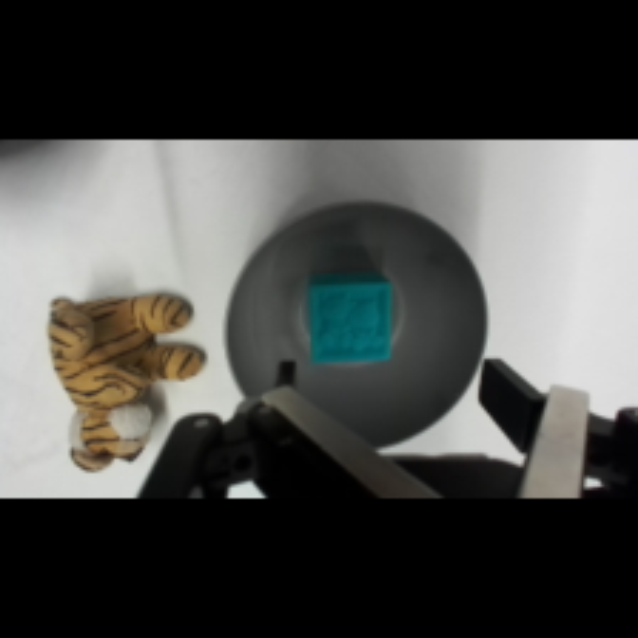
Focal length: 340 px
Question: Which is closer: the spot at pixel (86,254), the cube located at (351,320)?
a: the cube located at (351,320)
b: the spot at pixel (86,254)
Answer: a

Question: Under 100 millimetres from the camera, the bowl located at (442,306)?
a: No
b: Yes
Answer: a

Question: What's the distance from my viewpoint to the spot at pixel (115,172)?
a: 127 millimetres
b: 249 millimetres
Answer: b

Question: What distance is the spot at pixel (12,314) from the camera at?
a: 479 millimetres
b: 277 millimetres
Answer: b

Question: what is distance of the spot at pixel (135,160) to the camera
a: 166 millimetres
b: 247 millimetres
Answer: b

